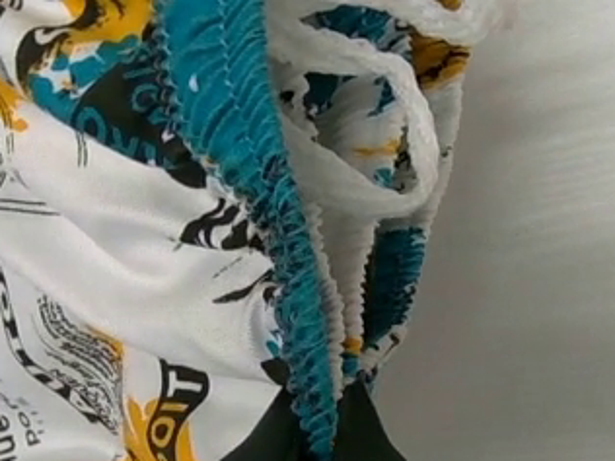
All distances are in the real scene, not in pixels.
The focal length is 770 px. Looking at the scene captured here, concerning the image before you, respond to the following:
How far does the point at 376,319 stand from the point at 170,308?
0.130ft

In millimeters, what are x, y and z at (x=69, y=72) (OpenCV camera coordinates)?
(-42, -27, 140)

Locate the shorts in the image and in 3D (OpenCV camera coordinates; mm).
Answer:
(30, 179), at (-56, -10, 161)

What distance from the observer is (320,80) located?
0.454 ft

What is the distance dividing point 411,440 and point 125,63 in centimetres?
16.7

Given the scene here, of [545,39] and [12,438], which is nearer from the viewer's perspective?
[545,39]

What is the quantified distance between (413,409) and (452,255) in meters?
0.054

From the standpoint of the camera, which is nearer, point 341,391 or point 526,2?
point 341,391

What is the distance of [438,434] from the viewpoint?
0.810ft

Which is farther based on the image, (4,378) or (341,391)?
(4,378)

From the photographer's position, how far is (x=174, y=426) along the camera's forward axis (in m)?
0.171

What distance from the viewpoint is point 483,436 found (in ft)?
0.795

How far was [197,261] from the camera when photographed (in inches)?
5.57

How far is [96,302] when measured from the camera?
162 millimetres

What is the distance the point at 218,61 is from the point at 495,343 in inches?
6.01

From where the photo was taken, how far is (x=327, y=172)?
128 mm

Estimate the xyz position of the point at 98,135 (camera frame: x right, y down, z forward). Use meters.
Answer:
(-0.038, -0.017, 0.143)

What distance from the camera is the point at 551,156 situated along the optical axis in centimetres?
22.0
